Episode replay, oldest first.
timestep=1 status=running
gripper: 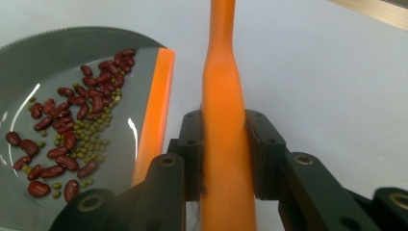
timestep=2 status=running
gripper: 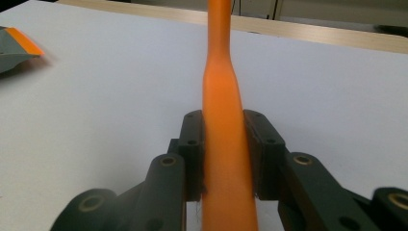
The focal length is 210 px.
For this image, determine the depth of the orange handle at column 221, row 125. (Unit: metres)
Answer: 0.098 metres
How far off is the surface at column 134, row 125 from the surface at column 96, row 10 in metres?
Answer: 0.358 metres
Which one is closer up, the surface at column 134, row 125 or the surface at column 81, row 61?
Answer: the surface at column 134, row 125
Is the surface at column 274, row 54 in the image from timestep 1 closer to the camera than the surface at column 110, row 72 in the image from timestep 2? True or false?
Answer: true
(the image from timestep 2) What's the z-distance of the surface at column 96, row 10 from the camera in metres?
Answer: 0.440 metres
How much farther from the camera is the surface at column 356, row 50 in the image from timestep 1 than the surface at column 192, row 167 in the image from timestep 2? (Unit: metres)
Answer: 0.157 metres
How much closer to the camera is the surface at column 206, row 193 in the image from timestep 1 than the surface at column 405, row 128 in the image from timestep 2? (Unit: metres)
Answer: 0.118 metres
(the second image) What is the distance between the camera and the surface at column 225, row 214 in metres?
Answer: 0.072 metres
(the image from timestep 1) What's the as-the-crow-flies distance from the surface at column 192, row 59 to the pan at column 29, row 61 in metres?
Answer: 0.162 metres
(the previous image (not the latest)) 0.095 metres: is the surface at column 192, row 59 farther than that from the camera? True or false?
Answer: true
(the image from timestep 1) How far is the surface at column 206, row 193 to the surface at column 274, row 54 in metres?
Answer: 0.194 metres
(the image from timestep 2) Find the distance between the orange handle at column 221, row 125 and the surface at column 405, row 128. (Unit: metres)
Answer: 0.207 metres
